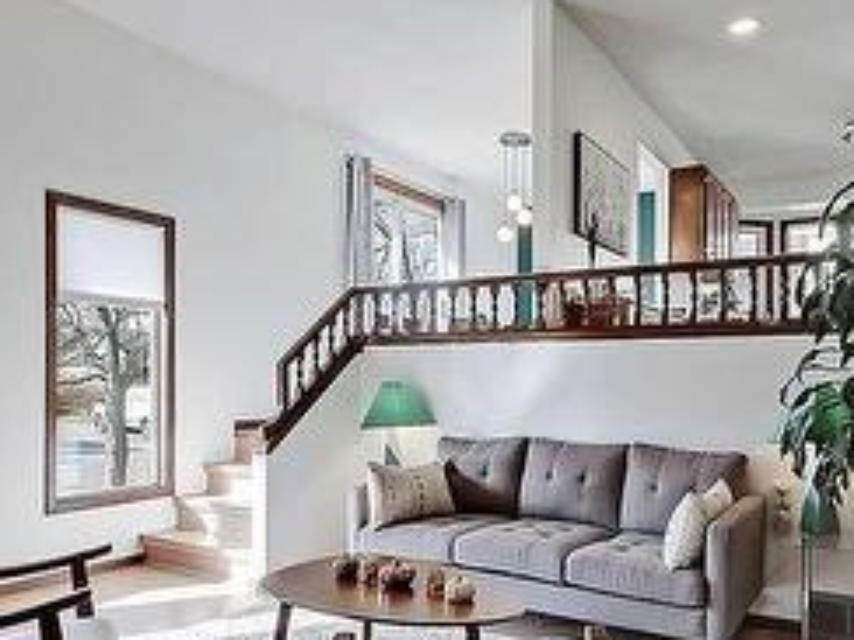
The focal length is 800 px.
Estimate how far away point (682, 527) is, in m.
3.365
